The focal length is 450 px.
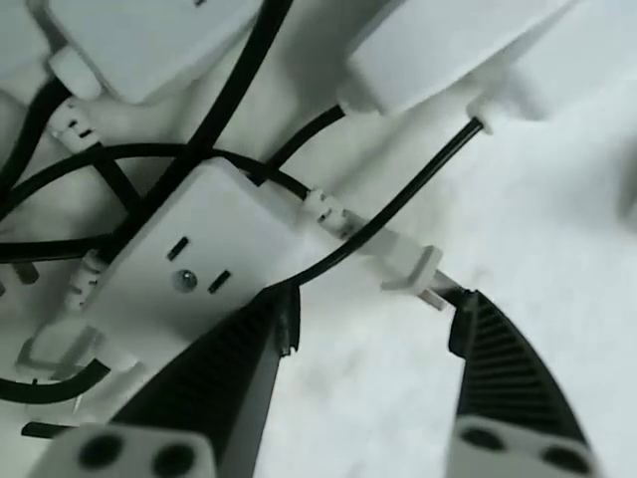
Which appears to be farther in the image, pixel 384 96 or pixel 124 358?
pixel 124 358

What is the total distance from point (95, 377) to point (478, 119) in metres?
0.126

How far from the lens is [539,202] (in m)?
0.133

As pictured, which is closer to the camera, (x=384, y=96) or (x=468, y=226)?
(x=384, y=96)

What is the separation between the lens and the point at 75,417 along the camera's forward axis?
0.499 ft

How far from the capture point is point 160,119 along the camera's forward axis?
122 mm

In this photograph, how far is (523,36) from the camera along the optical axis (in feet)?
0.296

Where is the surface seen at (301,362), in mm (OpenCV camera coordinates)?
(-4, 43, 149)

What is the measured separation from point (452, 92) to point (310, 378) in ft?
0.325

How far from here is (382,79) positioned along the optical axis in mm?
95

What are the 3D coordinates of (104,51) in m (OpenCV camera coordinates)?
(-0.044, -0.039, 0.096)

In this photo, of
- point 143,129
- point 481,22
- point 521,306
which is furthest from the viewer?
point 521,306

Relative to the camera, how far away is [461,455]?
0.072 metres

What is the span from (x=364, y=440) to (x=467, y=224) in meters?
0.085

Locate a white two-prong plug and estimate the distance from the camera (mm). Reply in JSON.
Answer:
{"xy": [405, 263], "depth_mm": 127}

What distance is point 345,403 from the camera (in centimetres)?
15.5

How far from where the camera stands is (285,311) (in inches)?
4.59

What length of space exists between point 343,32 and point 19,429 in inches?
6.46
